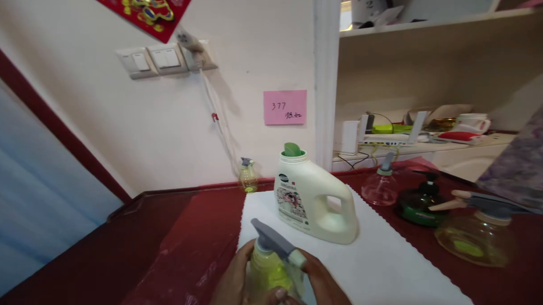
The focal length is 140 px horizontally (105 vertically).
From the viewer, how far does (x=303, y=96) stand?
45.3 centimetres

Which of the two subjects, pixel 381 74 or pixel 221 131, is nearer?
pixel 221 131

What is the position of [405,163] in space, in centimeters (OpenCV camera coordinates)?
(54.3, 5.7, 61.3)

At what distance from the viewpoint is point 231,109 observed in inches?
17.76

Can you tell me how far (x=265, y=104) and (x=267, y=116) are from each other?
0.054 meters

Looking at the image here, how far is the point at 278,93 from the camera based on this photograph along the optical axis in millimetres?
441

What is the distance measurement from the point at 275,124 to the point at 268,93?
12.8 cm

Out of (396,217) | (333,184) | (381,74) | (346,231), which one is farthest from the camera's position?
(381,74)

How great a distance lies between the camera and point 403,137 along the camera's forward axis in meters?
0.656

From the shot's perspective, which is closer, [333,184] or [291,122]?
[333,184]

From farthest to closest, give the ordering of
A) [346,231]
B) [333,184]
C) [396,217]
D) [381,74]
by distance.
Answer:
[381,74], [396,217], [346,231], [333,184]

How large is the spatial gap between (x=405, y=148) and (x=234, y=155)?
73.6cm

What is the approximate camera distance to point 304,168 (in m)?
0.280

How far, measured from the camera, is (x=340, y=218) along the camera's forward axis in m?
0.323

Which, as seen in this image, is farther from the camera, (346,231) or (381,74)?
(381,74)

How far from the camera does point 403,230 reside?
0.353 metres

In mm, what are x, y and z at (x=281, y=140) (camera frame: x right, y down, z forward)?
(34, -58, 522)

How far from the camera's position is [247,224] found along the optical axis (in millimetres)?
395

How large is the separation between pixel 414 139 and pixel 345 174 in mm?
357

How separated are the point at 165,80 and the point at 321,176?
21.01 inches

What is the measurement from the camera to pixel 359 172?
593 millimetres

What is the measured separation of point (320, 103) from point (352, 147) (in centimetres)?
28.5

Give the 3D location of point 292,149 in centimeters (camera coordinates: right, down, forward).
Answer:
(4.2, -0.9, 29.7)
